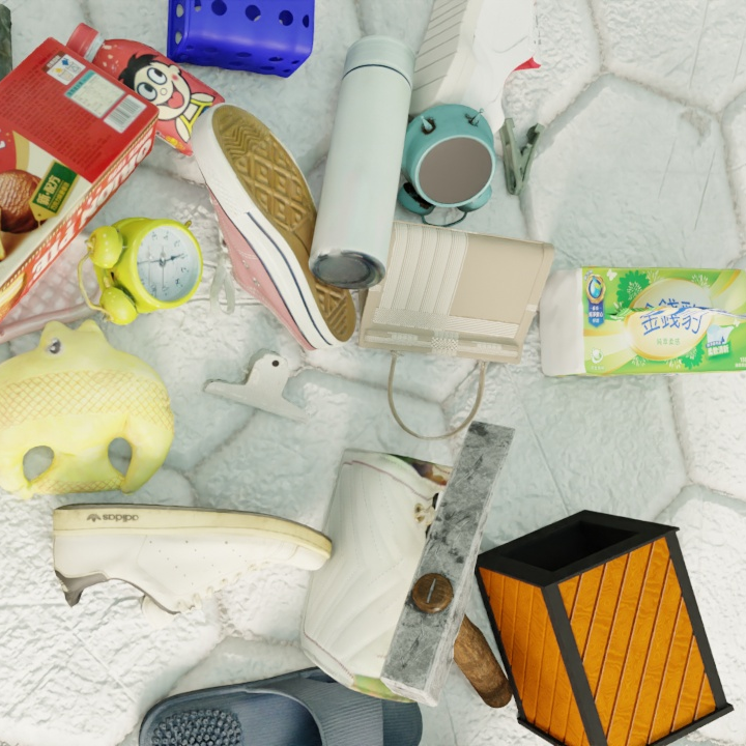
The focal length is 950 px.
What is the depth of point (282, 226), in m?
0.785
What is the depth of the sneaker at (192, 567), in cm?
80.5
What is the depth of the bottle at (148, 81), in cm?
81.8
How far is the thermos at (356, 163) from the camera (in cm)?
83.5
